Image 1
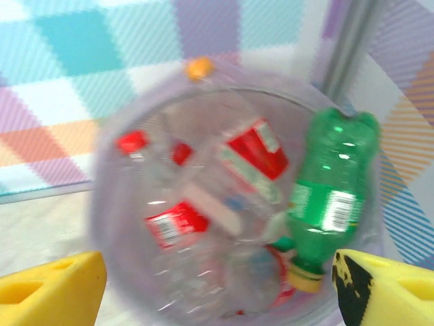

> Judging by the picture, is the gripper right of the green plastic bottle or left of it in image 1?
left
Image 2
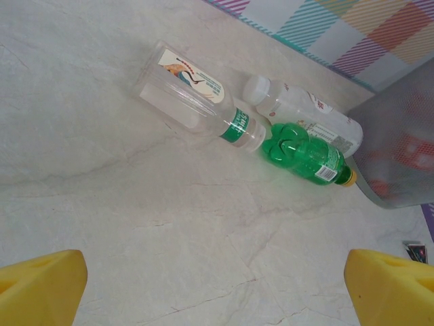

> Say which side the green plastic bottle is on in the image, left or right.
right
